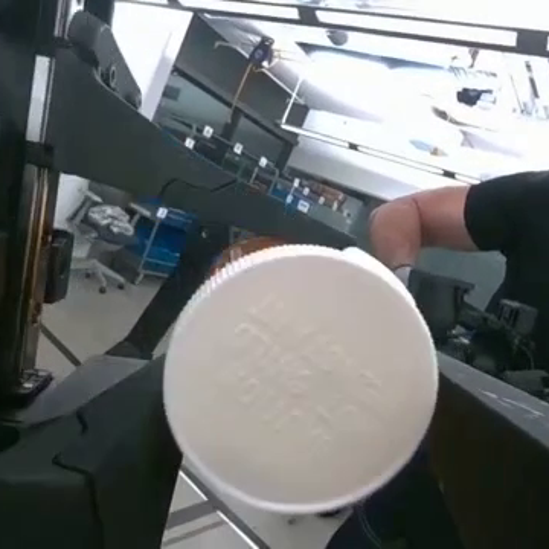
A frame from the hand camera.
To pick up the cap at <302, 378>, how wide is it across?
That'd be about 5.0 centimeters.

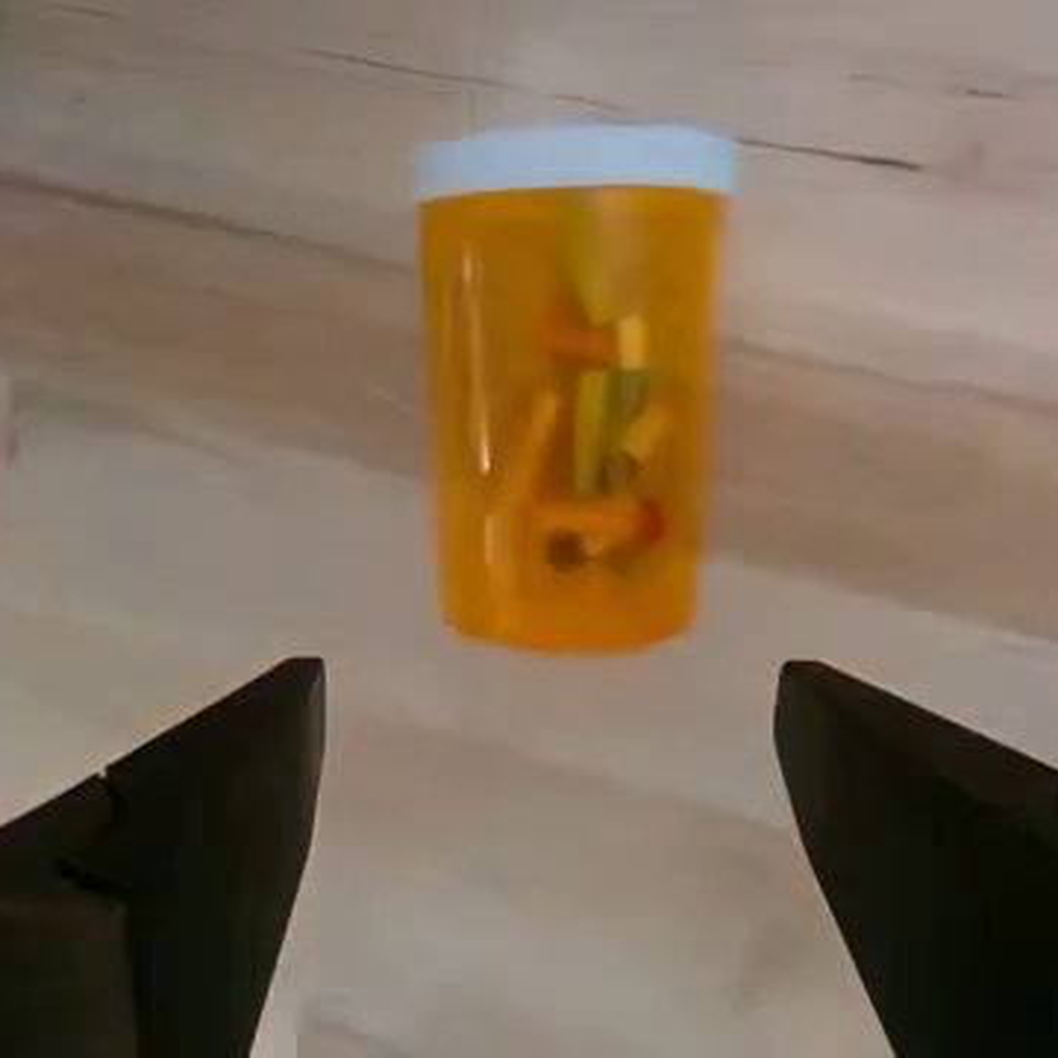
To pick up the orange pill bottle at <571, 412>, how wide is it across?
That'd be about 4.4 centimeters.

